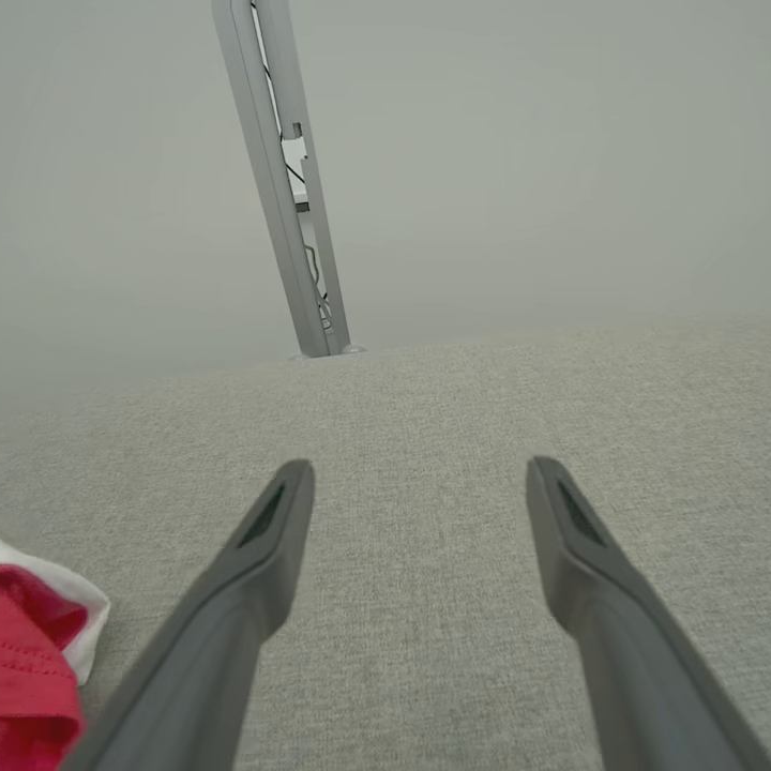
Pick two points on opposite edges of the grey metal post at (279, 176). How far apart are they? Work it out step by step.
True size ≈ 7.2 cm
Edge pixels: (255, 182), (319, 169)
Apparent size = √((319 - 255)² + (182 - 169)²) = 65 px
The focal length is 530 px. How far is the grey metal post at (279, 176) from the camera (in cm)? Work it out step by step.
Distance = focal length · true size / apparent size = 530 · 7.2 / 65 = 58.7 cm
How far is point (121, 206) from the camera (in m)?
0.586
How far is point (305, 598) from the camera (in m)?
0.196
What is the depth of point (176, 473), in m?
0.268
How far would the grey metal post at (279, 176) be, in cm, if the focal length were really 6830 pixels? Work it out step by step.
Distance = focal length · true size / apparent size = 6830 · 7.2 / 65 = 756.6 cm
